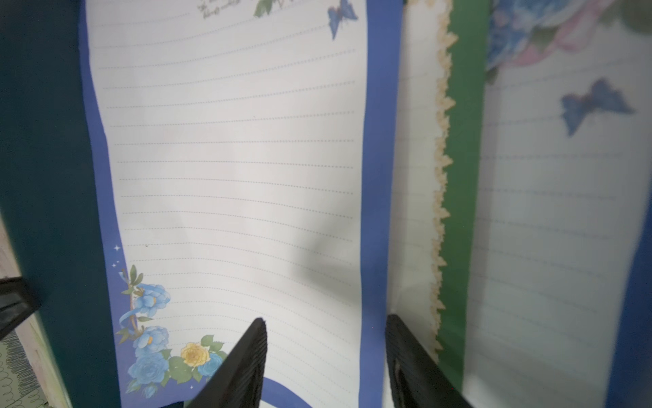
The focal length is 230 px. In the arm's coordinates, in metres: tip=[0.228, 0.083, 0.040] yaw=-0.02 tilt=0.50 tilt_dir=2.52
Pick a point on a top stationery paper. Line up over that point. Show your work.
Top stationery paper: pixel (229, 158)
Where the gripper would land: (335, 311)
Gap right in the picture: about -0.053 m
Gap up in the picture: about 0.065 m
Picture right, in the arm's axes = (cos(yaw), sin(yaw)) = (cos(-0.02), sin(-0.02)) = (1.000, -0.020)
Picture up, in the arm's axes = (-sin(yaw), cos(yaw)) = (0.020, 1.000)
Move = gap right * picture right + gap up * picture up = -0.053 * (1.000, -0.020) + 0.065 * (0.020, 1.000) = (-0.052, 0.066) m
Target = tip + move = (0.228, 0.083) + (-0.052, 0.066) = (0.176, 0.149) m
Length of the move = sqrt((-0.052)^2 + 0.066^2) = 0.084 m
Lined up before moving (within 0.02 m)? 0.084 >= 0.02, so no
